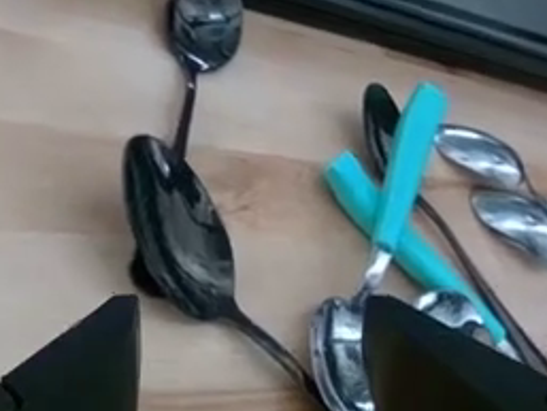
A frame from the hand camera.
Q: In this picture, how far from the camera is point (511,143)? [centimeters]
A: approx. 46.4 centimeters
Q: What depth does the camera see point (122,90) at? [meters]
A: approx. 0.273 meters
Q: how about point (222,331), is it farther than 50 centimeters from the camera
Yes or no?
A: no
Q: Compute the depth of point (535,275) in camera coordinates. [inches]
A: approx. 15.5 inches
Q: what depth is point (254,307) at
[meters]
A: approx. 0.256 meters
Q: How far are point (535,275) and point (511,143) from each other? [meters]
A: approx. 0.105 meters
